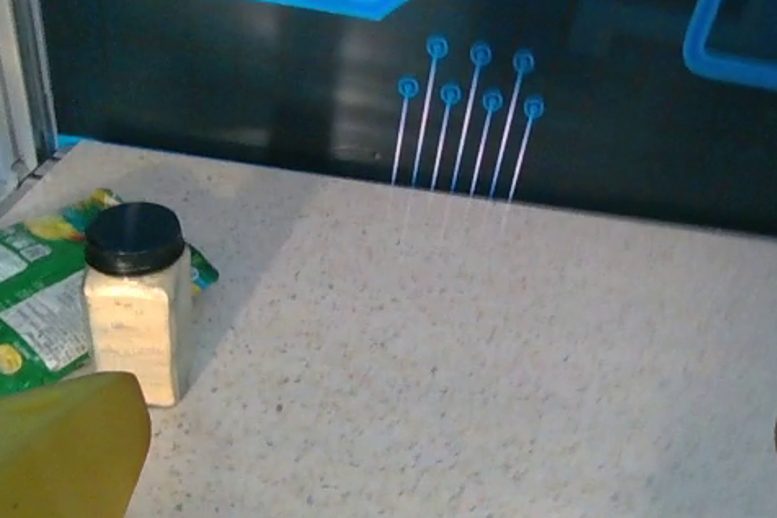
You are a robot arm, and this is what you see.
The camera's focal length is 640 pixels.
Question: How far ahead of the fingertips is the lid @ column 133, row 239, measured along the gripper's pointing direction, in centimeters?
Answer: 17.9

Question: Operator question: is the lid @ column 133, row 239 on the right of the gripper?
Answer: no

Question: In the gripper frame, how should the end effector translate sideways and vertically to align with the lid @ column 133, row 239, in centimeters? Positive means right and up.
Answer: [-15.3, -8.7]

